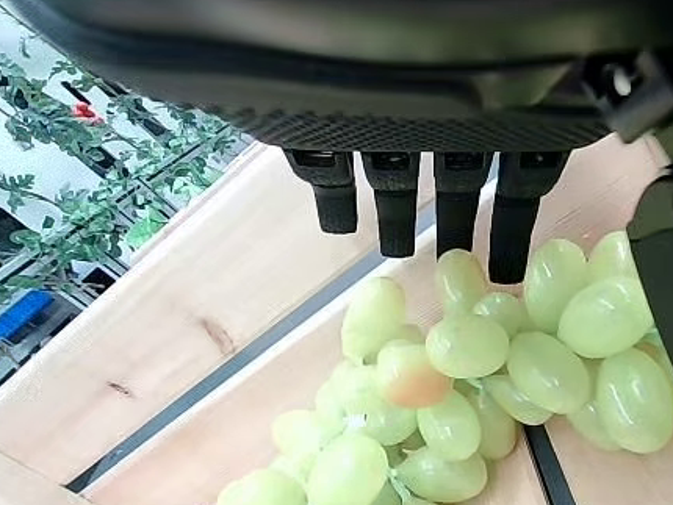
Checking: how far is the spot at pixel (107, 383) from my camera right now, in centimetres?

26.9cm

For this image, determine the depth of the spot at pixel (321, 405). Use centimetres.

18.6cm

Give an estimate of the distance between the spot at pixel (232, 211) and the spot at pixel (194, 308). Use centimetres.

5.6cm

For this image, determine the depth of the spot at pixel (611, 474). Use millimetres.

126mm

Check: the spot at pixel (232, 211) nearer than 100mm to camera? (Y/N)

N

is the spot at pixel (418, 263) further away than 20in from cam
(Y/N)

N

